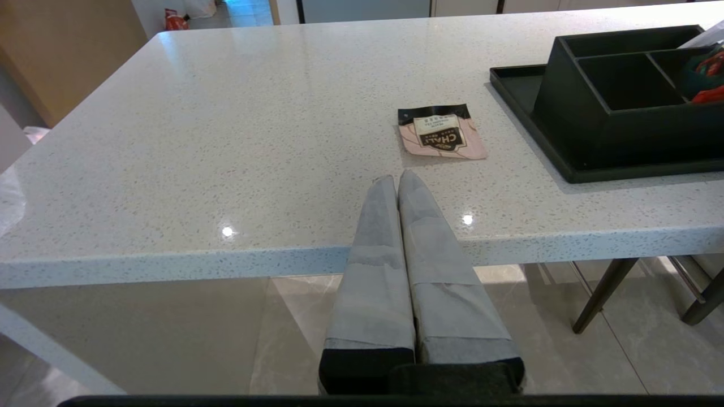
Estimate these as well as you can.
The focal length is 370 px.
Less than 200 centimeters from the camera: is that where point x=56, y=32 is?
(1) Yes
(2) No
(1)
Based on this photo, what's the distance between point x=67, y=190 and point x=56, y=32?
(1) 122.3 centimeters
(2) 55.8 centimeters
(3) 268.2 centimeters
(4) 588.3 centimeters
(1)
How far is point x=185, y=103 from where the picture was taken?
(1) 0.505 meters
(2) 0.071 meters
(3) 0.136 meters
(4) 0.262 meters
(1)
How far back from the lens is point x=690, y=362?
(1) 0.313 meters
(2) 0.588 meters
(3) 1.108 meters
(3)
